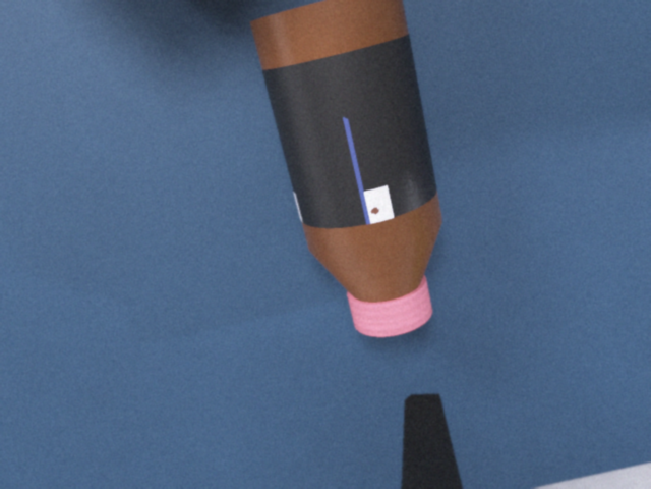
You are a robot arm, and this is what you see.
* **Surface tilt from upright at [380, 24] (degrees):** 58 deg
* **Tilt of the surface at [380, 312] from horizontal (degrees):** 21 deg
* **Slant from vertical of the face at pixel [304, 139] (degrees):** 46 deg
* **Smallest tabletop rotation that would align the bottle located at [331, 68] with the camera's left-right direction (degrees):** 77 deg
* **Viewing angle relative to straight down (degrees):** 19 deg
